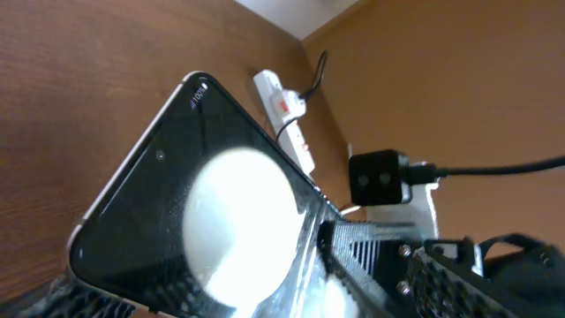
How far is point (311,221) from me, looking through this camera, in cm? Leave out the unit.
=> 13.9
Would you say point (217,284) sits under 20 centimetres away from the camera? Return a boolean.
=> true
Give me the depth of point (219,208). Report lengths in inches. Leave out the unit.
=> 3.8
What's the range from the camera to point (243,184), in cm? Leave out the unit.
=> 10.7
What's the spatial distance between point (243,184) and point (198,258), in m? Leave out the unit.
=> 0.030
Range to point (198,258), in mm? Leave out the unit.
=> 89
